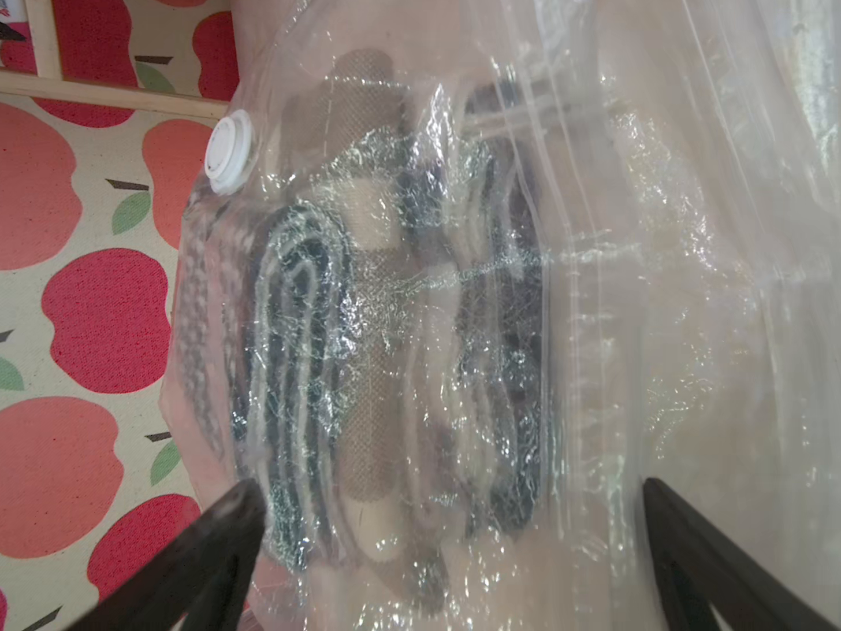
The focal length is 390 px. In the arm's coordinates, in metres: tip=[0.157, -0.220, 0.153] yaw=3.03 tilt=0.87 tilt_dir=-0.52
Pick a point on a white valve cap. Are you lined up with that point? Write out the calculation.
White valve cap: pixel (230, 152)
Going straight down, the gripper lands at: (665, 353)
Offset right in the image ~ -0.185 m
Offset up in the image ~ 0.095 m
Image right, in the arm's axes = (cos(yaw), sin(yaw)) = (cos(3.03), sin(3.03)) = (-0.994, 0.111)
Image up, in the arm's axes = (-sin(yaw), cos(yaw)) = (-0.111, -0.994)
Move = offset right * image right + offset up * image up = -0.185 * (-0.994, 0.111) + 0.095 * (-0.111, -0.994) = (0.173, -0.115) m
Target = tip + move = (0.157, -0.220) + (0.173, -0.115) = (0.330, -0.335) m
Distance to move = sqrt(0.173**2 + (-0.115)**2) = 0.208 m
Lined up (within 0.02 m)? 0.208 >= 0.02, so no
